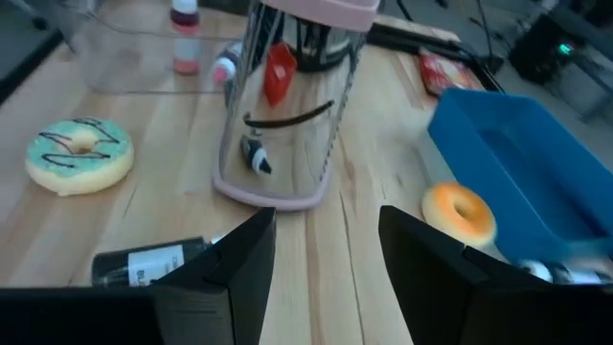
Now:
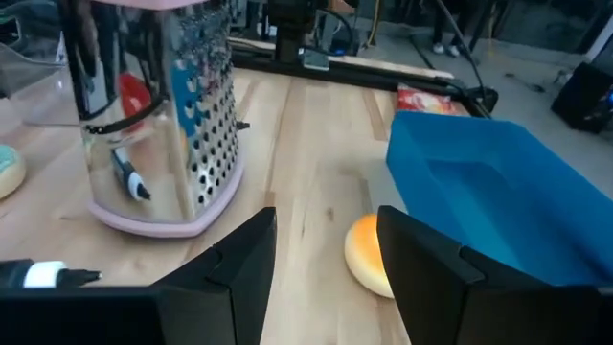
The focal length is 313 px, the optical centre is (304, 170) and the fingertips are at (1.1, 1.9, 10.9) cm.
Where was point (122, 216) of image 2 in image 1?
[246, 191]
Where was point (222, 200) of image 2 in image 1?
[326, 175]
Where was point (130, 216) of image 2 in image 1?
[253, 191]
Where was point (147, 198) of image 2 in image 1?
[269, 173]
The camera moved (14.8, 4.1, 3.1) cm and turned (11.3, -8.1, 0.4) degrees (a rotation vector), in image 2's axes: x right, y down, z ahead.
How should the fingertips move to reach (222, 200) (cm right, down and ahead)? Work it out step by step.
Match in image 1: (326, 175)
Lens distortion: small
Without the rotation = (326, 175) rotated by (-11.3, 8.1, -0.4) degrees = (373, 238)
Parallax in x = 373 - 222 = 151 px
Pixels from centre = 373 - 304 = 69 px
Depth = (focal length * move right - pixels from centre * move ahead) / parallax = (313 * 14.8 - 69 * 3.1) / 151 = (4632.4 - 213.9) / 151 = 4418.5 / 151 = 29.3 cm
Right of the camera = (x - centre x) * depth / focal length = (222 - 304) * 29.3 / 313 = -7.7 cm
Down from the camera = (y - centre y) * depth / focal length = (200 - 170) * 29.3 / 313 = 2.8 cm
From the fingertips = (right, down, depth) - fingertips = (-7.7, 2.8, 29.3) - (1.1, 1.9, 10.9) = (-8.8, 0.9, 18.4) cm
Between the fingers? no
